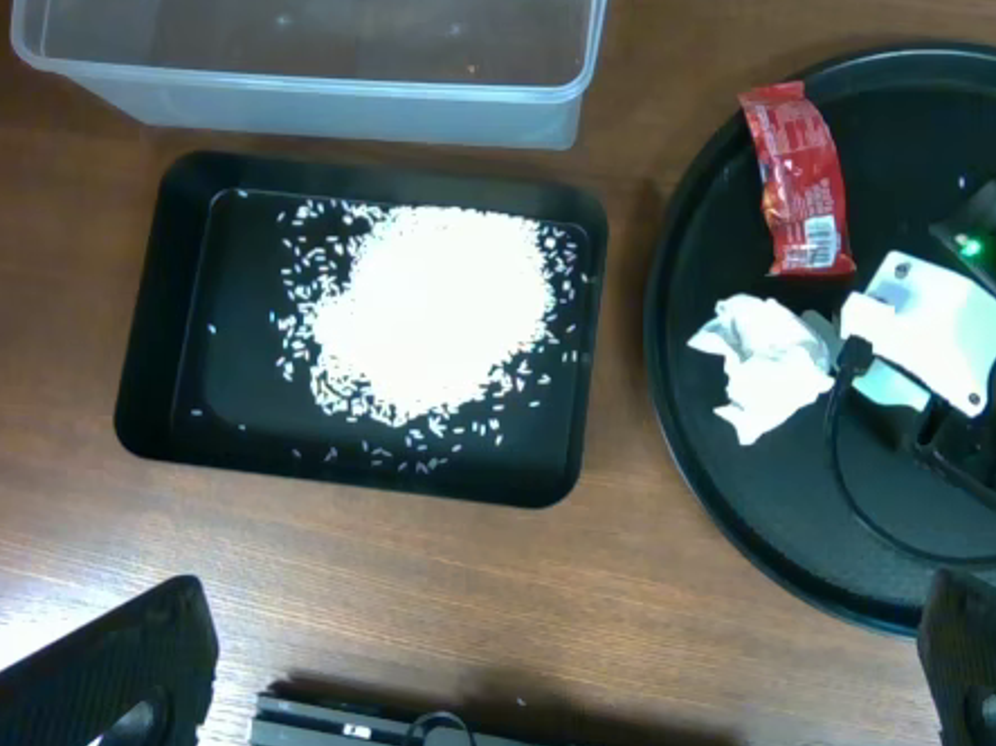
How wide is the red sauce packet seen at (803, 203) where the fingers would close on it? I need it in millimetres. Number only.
45

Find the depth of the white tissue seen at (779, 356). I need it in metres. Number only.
0.427

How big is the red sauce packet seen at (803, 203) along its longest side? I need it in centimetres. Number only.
11.9

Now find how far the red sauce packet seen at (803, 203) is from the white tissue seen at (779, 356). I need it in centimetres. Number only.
9.2

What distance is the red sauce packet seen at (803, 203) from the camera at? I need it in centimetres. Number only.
43.2

